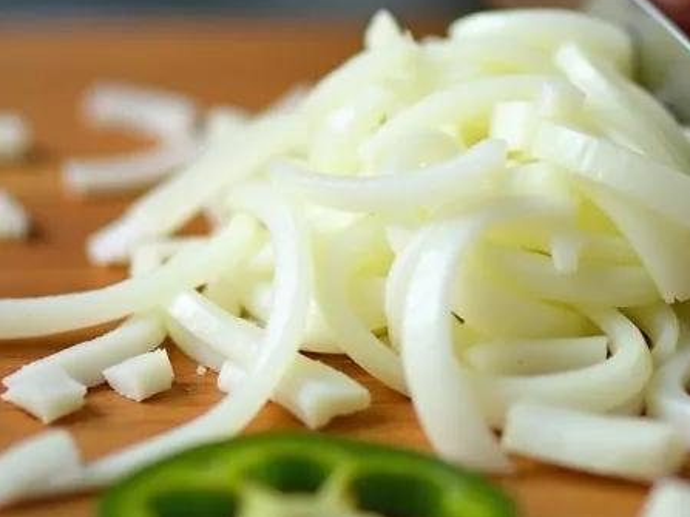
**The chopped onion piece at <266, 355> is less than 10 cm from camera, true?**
Nope.

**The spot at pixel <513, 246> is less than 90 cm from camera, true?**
Yep.

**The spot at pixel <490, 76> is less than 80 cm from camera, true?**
Yep.

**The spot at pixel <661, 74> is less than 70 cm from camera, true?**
Yep.

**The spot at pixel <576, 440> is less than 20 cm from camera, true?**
Nope.

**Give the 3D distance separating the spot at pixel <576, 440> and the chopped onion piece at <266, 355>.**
Approx. 4.7 cm.

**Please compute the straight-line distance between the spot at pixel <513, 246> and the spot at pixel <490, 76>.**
Approx. 3.5 cm.

